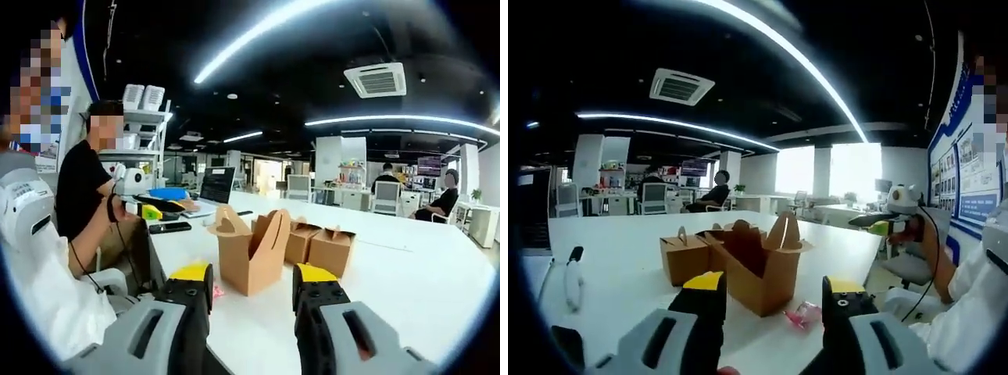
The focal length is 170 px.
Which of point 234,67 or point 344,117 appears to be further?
point 344,117

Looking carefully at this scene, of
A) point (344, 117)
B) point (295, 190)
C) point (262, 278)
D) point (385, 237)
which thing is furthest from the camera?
point (344, 117)

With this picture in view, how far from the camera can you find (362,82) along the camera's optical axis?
63.89 inches

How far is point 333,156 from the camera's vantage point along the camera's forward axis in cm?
462.7

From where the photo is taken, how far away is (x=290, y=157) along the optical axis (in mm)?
5806

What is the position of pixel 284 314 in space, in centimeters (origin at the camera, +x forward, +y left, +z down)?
(20.9, -5.3, 20.7)

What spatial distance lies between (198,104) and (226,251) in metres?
4.119

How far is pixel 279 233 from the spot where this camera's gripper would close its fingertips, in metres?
0.148

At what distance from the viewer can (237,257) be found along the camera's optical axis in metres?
0.264

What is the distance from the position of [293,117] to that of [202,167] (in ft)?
11.992

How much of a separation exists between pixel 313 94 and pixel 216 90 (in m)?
2.003

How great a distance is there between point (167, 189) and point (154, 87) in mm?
1842

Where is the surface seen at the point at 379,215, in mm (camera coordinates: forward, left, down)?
(825, -820, 177)

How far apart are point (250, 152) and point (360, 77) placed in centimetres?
450.2

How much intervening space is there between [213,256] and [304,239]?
0.789 ft

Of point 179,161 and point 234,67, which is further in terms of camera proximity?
point 179,161

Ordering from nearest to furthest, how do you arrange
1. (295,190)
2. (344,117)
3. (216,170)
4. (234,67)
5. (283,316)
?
1. (283,316)
2. (216,170)
3. (234,67)
4. (295,190)
5. (344,117)

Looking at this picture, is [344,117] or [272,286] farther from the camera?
[344,117]

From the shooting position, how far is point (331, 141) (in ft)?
15.453

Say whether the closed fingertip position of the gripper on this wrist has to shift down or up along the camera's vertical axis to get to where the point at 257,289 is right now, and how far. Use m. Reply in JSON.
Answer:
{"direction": "down", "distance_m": 0.135}

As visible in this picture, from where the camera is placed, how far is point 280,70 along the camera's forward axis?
2194mm

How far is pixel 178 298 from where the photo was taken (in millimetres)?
61

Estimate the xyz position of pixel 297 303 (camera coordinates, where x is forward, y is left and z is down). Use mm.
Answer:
(76, -26, 67)

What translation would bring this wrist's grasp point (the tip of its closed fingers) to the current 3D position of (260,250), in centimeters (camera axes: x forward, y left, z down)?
(12.3, -0.1, 4.4)

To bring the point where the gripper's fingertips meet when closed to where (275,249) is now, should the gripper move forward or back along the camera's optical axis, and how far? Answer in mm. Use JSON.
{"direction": "forward", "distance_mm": 152}

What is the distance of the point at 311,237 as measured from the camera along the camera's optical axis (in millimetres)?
367

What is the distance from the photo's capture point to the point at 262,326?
0.184 metres
